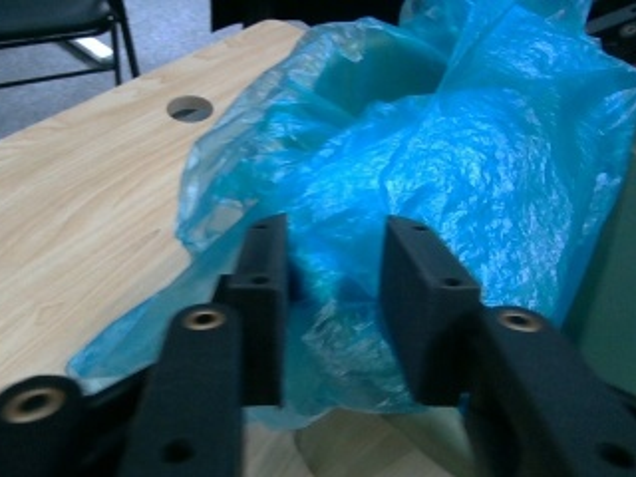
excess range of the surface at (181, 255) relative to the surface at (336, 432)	2.7in
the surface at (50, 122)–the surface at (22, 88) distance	49.0in
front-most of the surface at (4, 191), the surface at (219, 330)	the surface at (219, 330)
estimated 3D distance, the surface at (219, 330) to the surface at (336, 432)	9.2in
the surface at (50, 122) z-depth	16.4in
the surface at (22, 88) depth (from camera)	53.9in
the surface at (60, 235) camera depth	13.2in
